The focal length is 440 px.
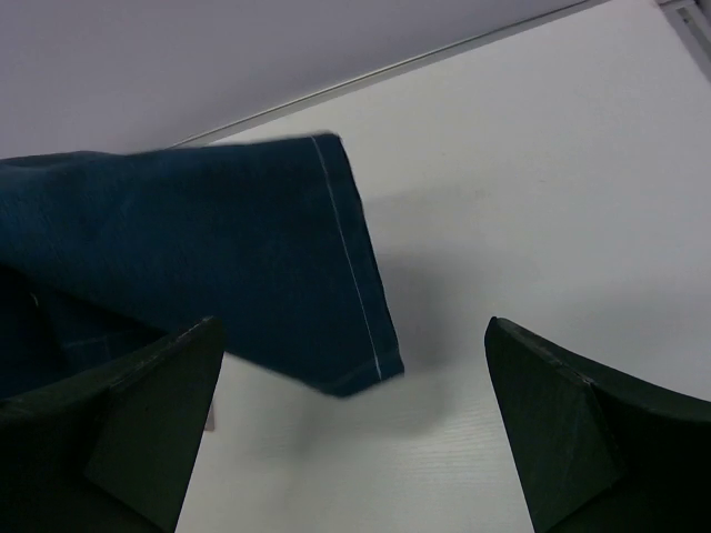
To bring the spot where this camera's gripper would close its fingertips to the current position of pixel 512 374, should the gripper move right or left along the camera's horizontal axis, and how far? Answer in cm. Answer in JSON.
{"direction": "right", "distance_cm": 4.5}

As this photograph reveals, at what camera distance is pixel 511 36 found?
0.57 meters

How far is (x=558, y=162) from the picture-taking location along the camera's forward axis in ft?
1.48

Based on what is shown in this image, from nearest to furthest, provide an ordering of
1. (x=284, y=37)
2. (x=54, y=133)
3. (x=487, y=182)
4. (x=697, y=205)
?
(x=697, y=205) → (x=487, y=182) → (x=284, y=37) → (x=54, y=133)

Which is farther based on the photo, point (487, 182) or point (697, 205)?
point (487, 182)

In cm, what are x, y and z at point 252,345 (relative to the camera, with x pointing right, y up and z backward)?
(-6.0, -4.9, -26.4)

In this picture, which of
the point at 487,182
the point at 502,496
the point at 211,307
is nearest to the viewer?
the point at 211,307

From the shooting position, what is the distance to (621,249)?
0.39 metres

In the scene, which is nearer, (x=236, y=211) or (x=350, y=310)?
(x=236, y=211)

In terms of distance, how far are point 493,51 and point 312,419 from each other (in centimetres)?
49.4

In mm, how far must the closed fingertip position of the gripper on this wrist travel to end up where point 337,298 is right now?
131

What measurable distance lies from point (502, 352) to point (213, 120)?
0.72 m

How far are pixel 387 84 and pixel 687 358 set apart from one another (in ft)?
1.54

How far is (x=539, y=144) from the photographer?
0.47 meters

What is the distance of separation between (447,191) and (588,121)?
16.3 centimetres

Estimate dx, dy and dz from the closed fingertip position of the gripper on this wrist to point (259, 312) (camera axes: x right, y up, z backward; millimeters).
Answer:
(-55, -8, -113)

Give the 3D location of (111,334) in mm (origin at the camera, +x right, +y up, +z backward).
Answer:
(-143, -42, -258)

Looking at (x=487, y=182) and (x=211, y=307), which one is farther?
(x=487, y=182)

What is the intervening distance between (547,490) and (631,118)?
0.46 metres

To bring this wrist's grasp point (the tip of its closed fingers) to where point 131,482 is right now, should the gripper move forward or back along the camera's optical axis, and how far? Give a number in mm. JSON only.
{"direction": "back", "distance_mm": 59}

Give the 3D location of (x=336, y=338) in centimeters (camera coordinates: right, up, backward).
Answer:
(-1.0, -4.7, -28.2)

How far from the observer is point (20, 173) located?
22.5 cm

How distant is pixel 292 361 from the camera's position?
27.5 centimetres

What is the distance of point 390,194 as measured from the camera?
20.29 inches

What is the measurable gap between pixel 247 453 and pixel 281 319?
242 mm

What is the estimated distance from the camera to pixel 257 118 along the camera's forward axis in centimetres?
68.8

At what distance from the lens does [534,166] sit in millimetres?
459
